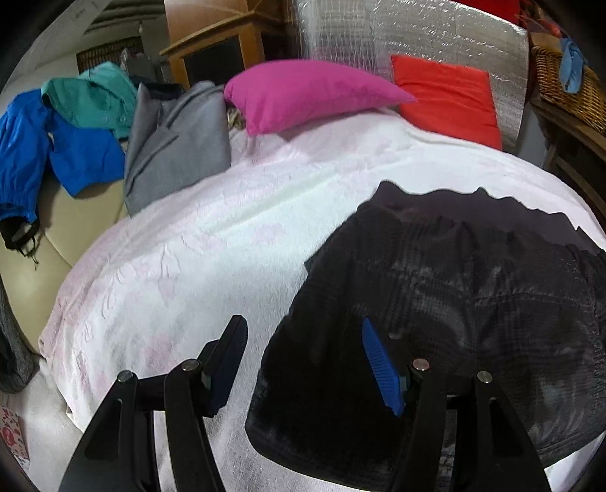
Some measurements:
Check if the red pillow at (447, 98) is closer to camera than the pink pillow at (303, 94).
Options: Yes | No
No
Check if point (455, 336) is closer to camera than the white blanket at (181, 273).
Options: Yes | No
Yes
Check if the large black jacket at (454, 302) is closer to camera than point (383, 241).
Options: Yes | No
Yes
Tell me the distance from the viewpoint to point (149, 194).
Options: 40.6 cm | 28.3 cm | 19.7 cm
40.6 cm
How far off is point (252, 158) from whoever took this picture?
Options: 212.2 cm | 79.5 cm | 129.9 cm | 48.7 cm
48.7 cm
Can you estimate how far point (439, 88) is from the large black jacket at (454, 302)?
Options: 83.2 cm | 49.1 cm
83.2 cm
